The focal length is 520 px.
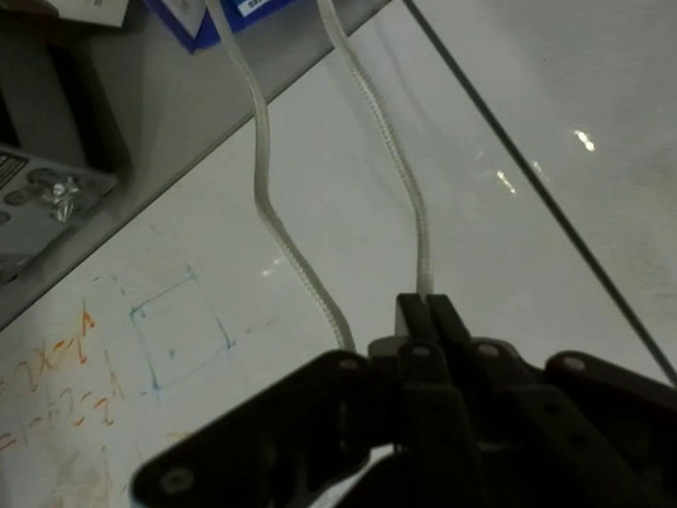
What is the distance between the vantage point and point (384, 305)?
0.428 metres

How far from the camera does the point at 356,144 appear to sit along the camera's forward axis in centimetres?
45.4

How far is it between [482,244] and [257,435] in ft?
1.082

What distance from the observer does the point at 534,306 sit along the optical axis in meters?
0.377

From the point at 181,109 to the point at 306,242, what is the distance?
21.4 centimetres

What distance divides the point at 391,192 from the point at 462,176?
6.0cm

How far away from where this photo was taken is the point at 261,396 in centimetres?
10.8

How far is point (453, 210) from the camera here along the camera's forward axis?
1.346ft

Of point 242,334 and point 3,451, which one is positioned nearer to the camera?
point 242,334

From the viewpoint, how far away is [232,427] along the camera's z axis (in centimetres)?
9.7

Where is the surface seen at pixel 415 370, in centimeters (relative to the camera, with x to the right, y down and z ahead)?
(1.8, 2.7, 11.9)

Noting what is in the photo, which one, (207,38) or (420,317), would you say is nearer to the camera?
(420,317)

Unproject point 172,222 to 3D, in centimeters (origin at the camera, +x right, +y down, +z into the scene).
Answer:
(-17.3, -3.3, 53.8)

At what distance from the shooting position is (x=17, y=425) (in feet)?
2.025

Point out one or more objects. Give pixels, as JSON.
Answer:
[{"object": "white rope", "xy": [261, 151]}]

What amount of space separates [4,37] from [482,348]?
579mm

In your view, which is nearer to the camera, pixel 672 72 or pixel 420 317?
pixel 420 317

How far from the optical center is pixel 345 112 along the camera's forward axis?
46.2 centimetres
